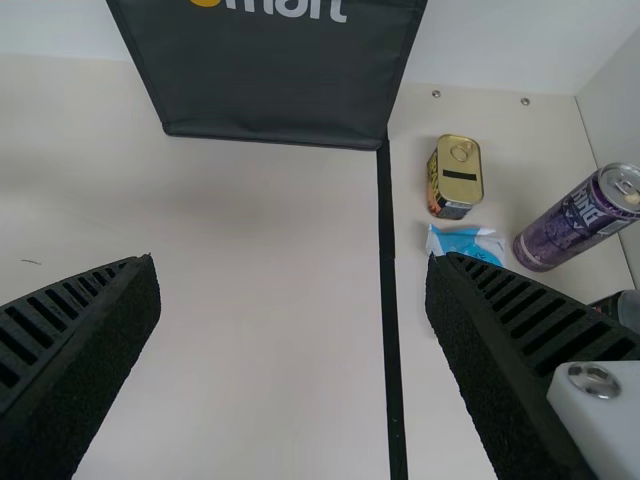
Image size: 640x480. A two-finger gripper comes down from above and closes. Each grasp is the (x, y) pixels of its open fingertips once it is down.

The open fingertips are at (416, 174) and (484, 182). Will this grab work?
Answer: Yes

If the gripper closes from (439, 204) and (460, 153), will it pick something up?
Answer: No

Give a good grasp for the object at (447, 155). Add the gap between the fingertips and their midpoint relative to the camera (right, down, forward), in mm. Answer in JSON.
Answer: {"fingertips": [[422, 194], [479, 208]], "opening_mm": 74, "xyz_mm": [165, -49, 496]}

